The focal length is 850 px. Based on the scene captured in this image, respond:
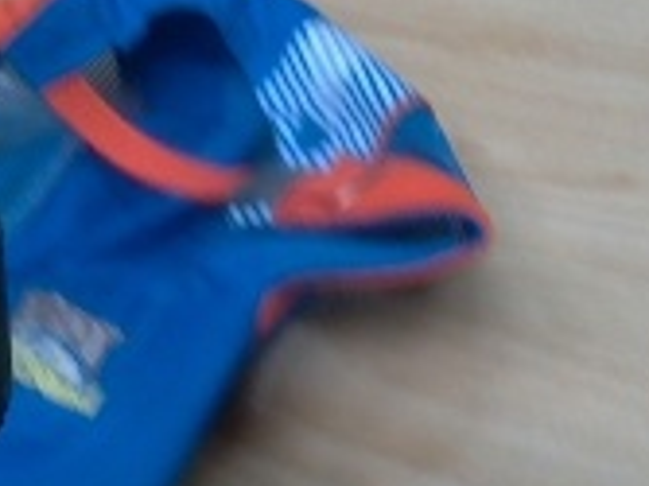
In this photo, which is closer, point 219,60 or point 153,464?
point 153,464

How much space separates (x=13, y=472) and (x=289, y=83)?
135 millimetres

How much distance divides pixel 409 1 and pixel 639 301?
164 mm

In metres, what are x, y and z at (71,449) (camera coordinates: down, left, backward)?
(0.051, 0.063, -0.206)

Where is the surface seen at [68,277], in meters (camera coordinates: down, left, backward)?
(0.010, 0.074, -0.237)

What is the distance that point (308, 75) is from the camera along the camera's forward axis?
25.3cm

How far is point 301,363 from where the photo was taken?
8.76 inches

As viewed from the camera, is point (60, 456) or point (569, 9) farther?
point (569, 9)

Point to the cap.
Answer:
(75, 305)

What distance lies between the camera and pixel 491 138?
278 millimetres

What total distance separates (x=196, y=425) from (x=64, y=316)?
5.7 cm

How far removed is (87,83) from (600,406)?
17.6cm

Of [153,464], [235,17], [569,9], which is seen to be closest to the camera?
[153,464]

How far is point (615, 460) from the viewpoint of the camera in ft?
0.649

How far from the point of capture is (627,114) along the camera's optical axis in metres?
0.280

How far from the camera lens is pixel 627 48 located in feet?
1.001

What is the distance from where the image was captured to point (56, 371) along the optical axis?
8.84 inches

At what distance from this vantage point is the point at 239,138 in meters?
0.264
